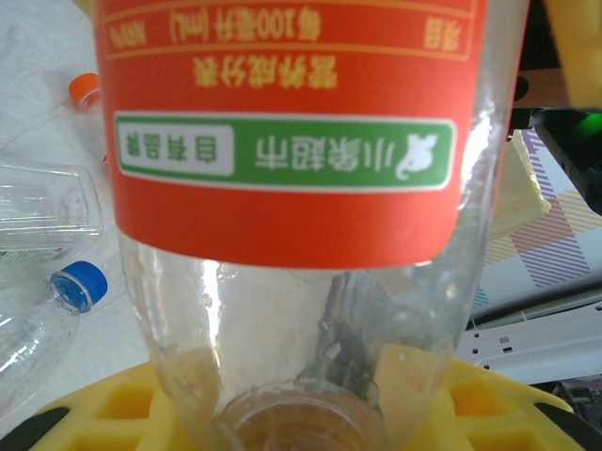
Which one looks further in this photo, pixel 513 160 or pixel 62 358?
pixel 513 160

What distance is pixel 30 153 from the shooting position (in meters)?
0.282

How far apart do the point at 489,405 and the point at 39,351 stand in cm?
26.6

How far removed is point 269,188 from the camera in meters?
0.048

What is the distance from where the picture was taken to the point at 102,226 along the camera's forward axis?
1.000 feet

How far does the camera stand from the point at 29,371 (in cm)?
22.5

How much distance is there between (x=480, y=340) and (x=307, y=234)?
1.292 ft

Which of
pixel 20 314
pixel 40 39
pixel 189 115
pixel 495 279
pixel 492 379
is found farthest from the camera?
pixel 495 279

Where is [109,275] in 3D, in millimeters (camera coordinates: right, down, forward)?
(-148, 39, 293)

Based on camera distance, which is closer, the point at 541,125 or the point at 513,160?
the point at 541,125

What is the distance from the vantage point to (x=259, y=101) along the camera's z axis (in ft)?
0.148

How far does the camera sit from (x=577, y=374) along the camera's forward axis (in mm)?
332

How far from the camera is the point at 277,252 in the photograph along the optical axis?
5.0 cm

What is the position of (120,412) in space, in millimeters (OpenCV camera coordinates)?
(-30, 31, 62)

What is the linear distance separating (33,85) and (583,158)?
0.389 metres

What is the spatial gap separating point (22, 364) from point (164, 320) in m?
0.229

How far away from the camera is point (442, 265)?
2.33 inches
